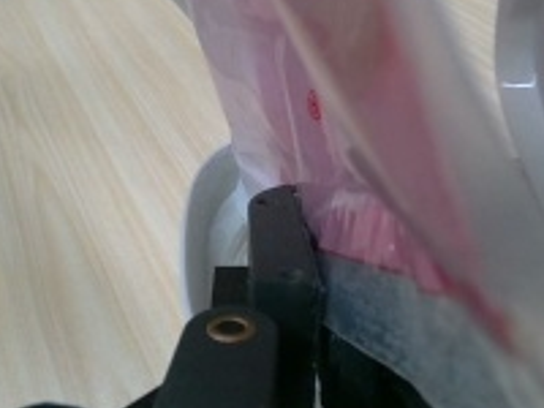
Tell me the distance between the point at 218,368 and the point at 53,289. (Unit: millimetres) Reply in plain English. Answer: From the point at 218,368 to the point at 53,289 it is 230 mm.
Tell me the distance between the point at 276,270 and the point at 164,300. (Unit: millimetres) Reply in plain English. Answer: From the point at 276,270 to the point at 164,300 it is 182 mm.
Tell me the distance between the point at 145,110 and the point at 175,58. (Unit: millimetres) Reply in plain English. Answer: From the point at 145,110 to the point at 175,58 it is 46 mm.
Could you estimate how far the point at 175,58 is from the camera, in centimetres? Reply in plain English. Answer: The depth of the point at 175,58 is 36.4 cm.
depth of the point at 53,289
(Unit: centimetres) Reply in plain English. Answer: The distance from the camera to the point at 53,289 is 27.3 cm.
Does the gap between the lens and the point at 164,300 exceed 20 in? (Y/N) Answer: N.
